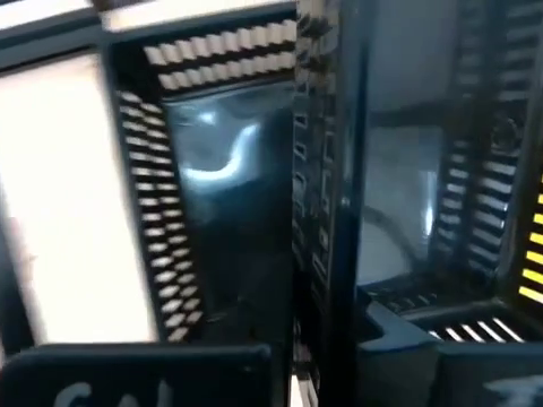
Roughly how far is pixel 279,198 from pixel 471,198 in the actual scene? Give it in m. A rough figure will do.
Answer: 0.11m
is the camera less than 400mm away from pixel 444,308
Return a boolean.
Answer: true
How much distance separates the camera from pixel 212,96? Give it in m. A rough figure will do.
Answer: 0.22m
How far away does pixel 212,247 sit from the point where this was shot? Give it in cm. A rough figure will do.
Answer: 23cm
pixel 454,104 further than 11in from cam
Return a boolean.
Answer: false
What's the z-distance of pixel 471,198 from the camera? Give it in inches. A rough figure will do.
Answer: 8in
